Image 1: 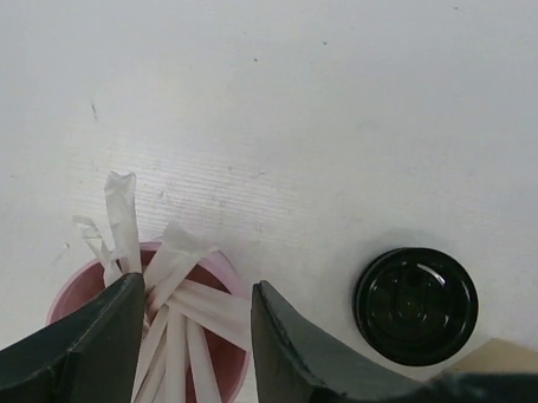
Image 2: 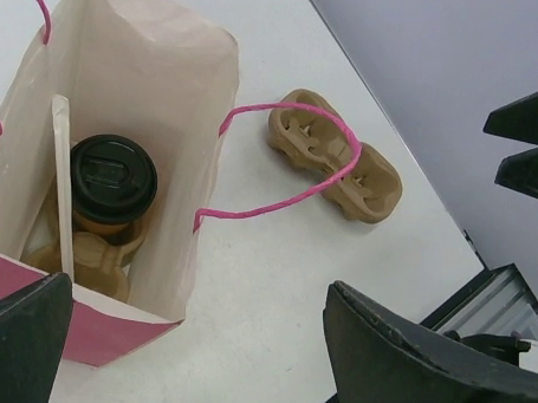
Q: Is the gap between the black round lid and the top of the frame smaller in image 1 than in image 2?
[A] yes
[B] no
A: B
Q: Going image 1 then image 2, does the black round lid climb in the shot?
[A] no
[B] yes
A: B
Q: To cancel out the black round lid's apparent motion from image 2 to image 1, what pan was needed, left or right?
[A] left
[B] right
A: B
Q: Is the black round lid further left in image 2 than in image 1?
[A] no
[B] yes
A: B
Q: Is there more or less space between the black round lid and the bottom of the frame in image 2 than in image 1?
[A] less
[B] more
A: B
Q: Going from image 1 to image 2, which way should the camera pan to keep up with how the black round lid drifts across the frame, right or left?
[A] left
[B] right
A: A
